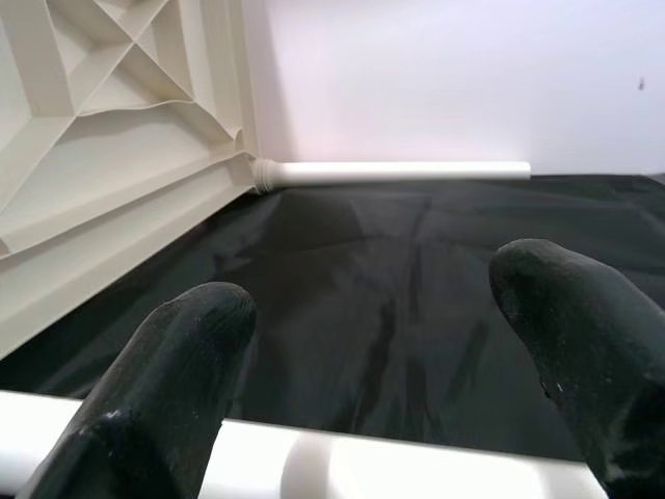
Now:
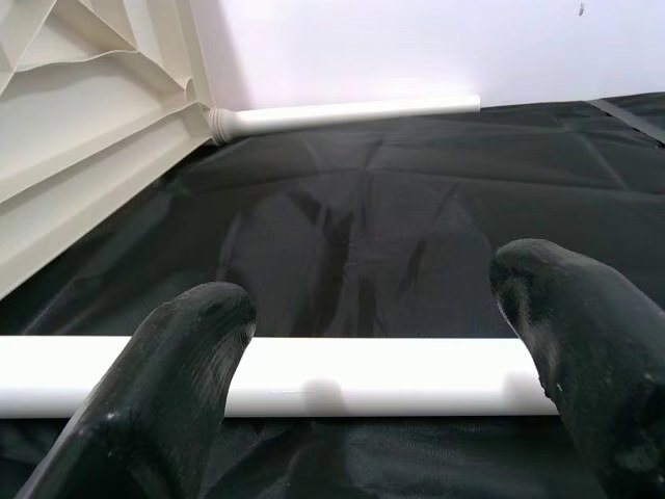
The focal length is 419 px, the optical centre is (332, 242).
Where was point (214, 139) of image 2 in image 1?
[256, 188]
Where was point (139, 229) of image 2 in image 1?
[175, 279]
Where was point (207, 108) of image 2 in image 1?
[253, 158]
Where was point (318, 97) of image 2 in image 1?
[363, 153]
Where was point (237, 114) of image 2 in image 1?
[282, 166]
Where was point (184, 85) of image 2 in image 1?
[234, 135]
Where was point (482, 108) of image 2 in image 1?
[533, 176]
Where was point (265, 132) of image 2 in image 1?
[307, 184]
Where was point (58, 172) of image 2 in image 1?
[102, 214]
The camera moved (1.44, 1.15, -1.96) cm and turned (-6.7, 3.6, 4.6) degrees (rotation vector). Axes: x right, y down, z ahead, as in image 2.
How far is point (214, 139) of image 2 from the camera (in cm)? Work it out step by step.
Same point in image 1: (256, 188)
Lens distortion: small
With the camera's turn undone = (256, 188) rotated by (6.7, -3.6, -4.6) degrees = (220, 144)
Parallax in x = 220 - 214 = 6 px, too small to triangulate
Depth by eye: about 60.2 cm
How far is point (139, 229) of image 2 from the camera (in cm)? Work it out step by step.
Same point in image 1: (175, 279)
Lens distortion: small
With the camera's turn undone = (175, 279) rotated by (6.7, -3.6, -4.6) degrees = (147, 244)
Parallax in y = 244 - 229 = 15 px
Pixels from centre = 244 - 242 = 2 px
Depth = (focal length * move down - pixels from centre * move ahead) / parallax = (419 * 1.15 - 2 * (-1.96)) / 15 = (481.85 - (-3.92)) / 15 = 485.77 / 15 = 32.4 cm
